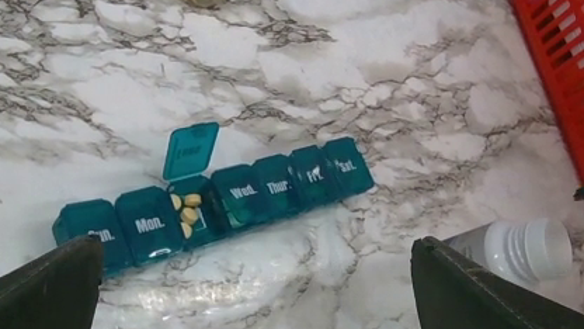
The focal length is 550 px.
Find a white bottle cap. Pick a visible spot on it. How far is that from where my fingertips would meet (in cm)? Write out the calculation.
Where the fingertips would meet: pixel (255, 249), depth ≈ 14.9 cm
White bottle cap: pixel (548, 243), depth ≈ 32.4 cm
Ahead = object depth - fingertip depth = 32.4 - 14.9 = 17.5 cm
Right of the fingertips ≈ 16.6 cm
Down from the fingertips ≈ 1.9 cm
Distance = √(ahead² + right² + down²) = √(17.5² + 16.6² + 1.9²) = 24.2 cm
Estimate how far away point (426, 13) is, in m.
0.507
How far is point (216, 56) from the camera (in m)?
0.380
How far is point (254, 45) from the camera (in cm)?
39.9
